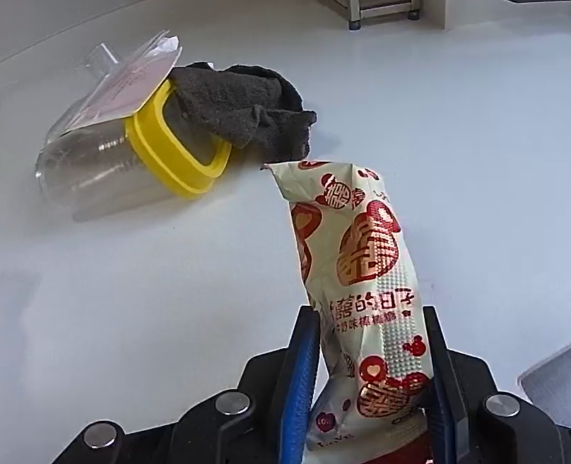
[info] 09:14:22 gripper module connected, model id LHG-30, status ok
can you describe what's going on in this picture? a black gripper with blue on the inside of a finger is at a cream wrapper with red designs and chinese characters, over a plain white surface. behind it, a clear plastic container with a yellow rim lies on its side, with a dark grey cloth at its opening.
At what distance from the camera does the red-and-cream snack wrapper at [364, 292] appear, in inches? 3.8 in
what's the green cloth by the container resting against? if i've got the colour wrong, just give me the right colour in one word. grey
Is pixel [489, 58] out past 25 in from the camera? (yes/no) No
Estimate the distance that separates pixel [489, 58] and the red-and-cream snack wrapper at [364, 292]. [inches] 12.9 in
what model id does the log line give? the log line gives the model id as LHG-30.
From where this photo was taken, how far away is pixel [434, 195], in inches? 8.9 in
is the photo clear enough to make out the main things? yes, the main things are easy to make out, though the image is a little soft.
